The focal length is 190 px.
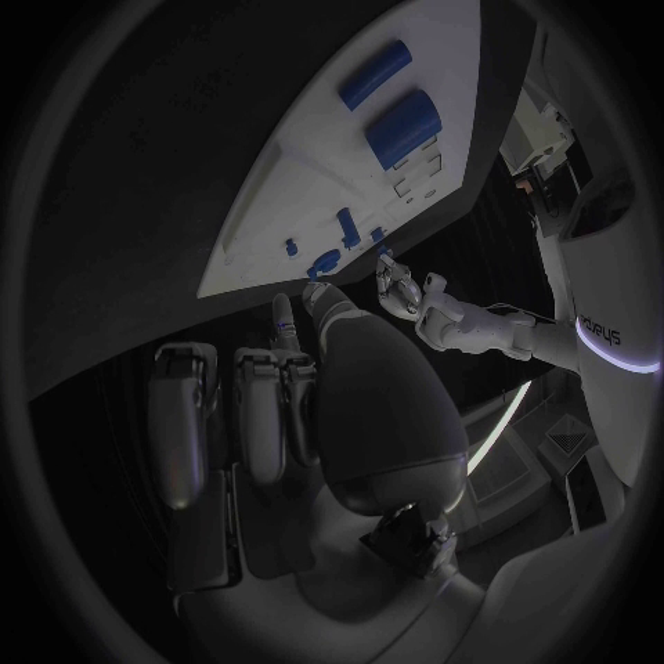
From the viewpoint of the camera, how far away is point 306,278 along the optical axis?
45.8 centimetres

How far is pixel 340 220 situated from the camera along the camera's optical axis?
0.698 ft

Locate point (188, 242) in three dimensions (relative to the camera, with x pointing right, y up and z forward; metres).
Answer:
(-0.142, 0.073, 0.150)

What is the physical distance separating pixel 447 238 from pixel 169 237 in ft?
4.803

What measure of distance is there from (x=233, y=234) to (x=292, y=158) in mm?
83

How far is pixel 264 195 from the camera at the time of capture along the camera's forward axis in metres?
0.131

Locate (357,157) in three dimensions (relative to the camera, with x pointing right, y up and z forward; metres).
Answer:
(0.030, 0.139, 0.152)

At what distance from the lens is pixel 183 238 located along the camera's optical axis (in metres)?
0.141

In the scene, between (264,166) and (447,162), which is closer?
(264,166)

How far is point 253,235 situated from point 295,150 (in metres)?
0.081

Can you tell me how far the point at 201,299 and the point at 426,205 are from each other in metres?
0.455

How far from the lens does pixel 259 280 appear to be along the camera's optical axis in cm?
31.0

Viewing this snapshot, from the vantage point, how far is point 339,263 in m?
0.472

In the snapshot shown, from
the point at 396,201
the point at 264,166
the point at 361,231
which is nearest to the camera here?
the point at 264,166

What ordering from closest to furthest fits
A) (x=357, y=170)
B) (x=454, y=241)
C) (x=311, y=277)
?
(x=357, y=170)
(x=311, y=277)
(x=454, y=241)

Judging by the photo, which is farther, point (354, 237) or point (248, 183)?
point (354, 237)

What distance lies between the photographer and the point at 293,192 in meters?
0.147

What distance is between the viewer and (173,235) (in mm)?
129

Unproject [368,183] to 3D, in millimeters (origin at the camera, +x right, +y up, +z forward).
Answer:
(51, 148, 200)

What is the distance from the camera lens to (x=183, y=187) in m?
0.099

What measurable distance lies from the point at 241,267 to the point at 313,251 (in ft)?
0.414

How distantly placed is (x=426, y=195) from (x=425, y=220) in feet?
0.664

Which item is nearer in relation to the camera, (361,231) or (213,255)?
(213,255)
